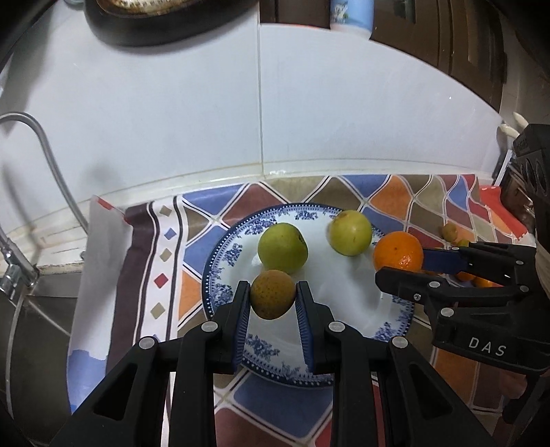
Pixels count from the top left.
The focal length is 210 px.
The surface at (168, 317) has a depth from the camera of 18 cm.
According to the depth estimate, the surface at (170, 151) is 23 cm from the camera.
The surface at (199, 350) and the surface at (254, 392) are 11 cm apart.
